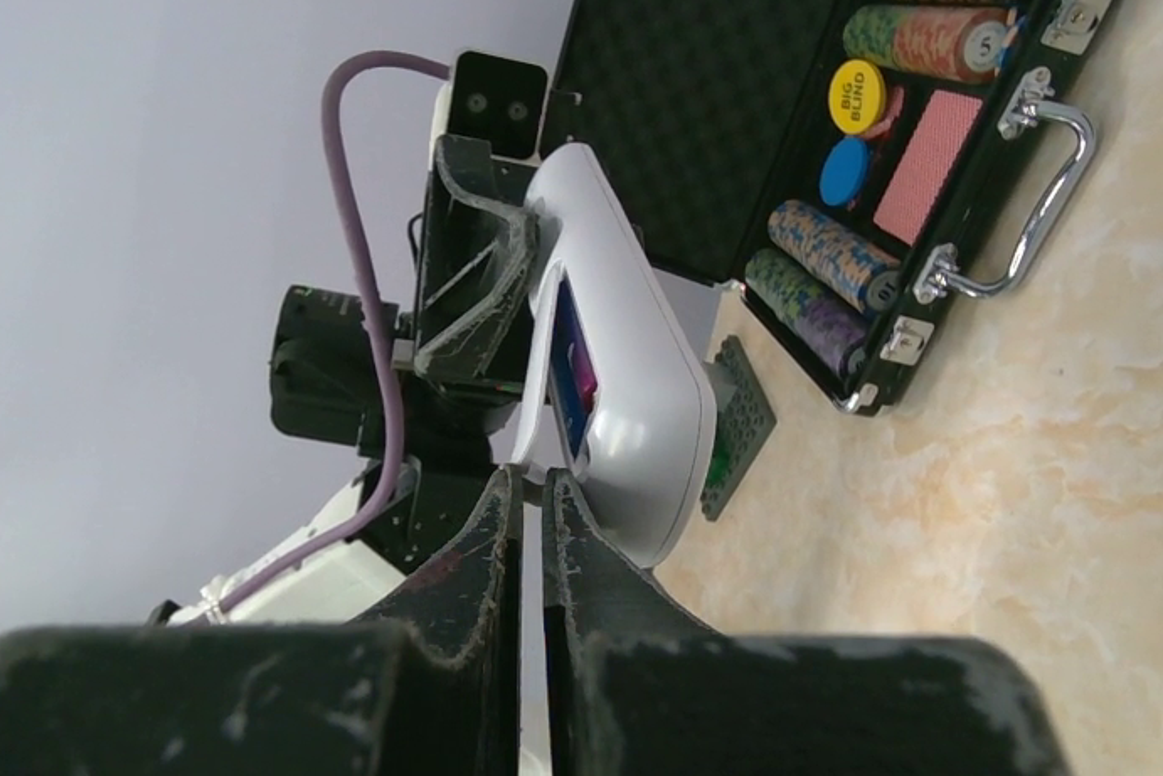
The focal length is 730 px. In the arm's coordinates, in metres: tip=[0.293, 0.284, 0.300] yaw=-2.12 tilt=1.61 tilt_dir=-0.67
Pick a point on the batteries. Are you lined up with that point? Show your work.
Batteries: at (574, 371)
Going straight down, the gripper lands: right of the picture
Gap right in the picture: about 0.012 m, ignoring height (the point only appears left of the landing spot because of the viewpoint)
Gap up in the picture: about 0.023 m
Picture right, in the arm's axes = (cos(yaw), sin(yaw)) = (cos(-2.12), sin(-2.12)) = (-0.522, -0.853)
Picture up, in the arm's axes = (-sin(yaw), cos(yaw)) = (0.853, -0.522)
Move = gap right * picture right + gap up * picture up = 0.012 * (-0.522, -0.853) + 0.023 * (0.853, -0.522) = (0.013, -0.022) m
Goal = tip + move = (0.293, 0.284) + (0.013, -0.022) = (0.306, 0.262) m
Distance to move = sqrt(0.013^2 + (-0.022)^2) = 0.026 m
Lined up (within 0.02 m)? 0.026 >= 0.02, so no
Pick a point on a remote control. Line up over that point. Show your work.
Remote control: at (626, 344)
Going straight down, the gripper lands: right of the picture
Gap right in the picture: about 0.029 m, ignoring height (the point only appears left of the landing spot because of the viewpoint)
Gap up in the picture: about 0.013 m
Picture right, in the arm's axes = (cos(yaw), sin(yaw)) = (cos(-2.12), sin(-2.12)) = (-0.522, -0.853)
Picture up, in the arm's axes = (-sin(yaw), cos(yaw)) = (0.853, -0.522)
Move = gap right * picture right + gap up * picture up = 0.029 * (-0.522, -0.853) + 0.013 * (0.853, -0.522) = (-0.004, -0.032) m
Goal = tip + move = (0.293, 0.284) + (-0.004, -0.032) = (0.289, 0.252) m
Distance to move = sqrt((-0.004)^2 + (-0.032)^2) = 0.032 m
Lined up already (within 0.02 m)? 0.032 >= 0.02, so no
